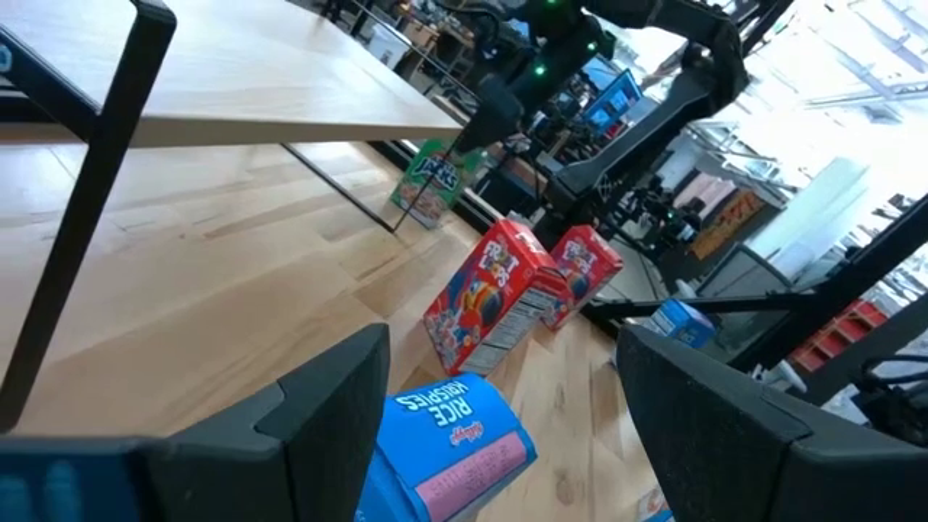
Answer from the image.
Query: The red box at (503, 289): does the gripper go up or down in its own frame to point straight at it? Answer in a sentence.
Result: For pointing at the red box at (503, 289), the required vertical shift in the gripper's frame is down.
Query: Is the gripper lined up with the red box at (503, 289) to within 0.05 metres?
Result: No
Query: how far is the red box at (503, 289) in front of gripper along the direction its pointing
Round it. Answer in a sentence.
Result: Only counting the approach direction, the red box at (503, 289) is forward of the fingertip plane by 10 inches.
